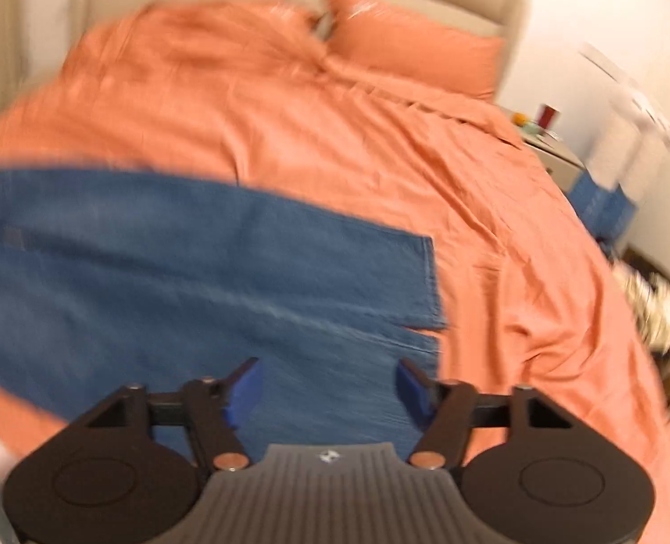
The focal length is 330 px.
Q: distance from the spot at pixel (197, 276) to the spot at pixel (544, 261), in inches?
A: 21.8 in
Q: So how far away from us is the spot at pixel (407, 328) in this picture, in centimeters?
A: 39.4 cm
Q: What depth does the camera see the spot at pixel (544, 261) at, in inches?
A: 19.9 in
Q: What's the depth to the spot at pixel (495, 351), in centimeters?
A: 37.3 cm
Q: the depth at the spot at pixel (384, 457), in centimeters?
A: 5.5 cm
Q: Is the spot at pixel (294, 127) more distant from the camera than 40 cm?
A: yep
